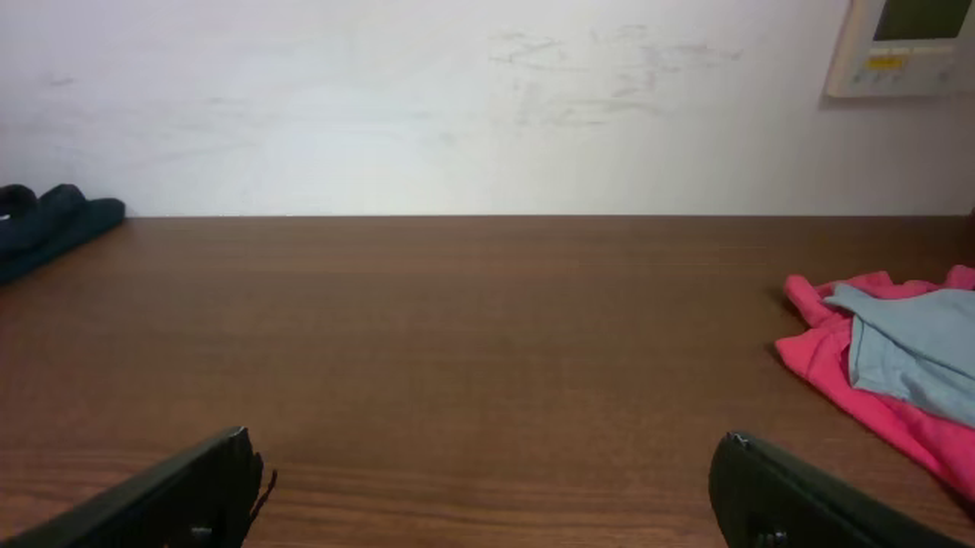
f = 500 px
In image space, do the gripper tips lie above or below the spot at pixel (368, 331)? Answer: Below.
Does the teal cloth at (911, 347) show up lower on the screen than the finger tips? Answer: No.
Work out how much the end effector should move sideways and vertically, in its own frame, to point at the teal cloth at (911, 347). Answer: Right 30.1 cm, down 12.1 cm.
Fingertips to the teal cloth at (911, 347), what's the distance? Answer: 39.3 cm.
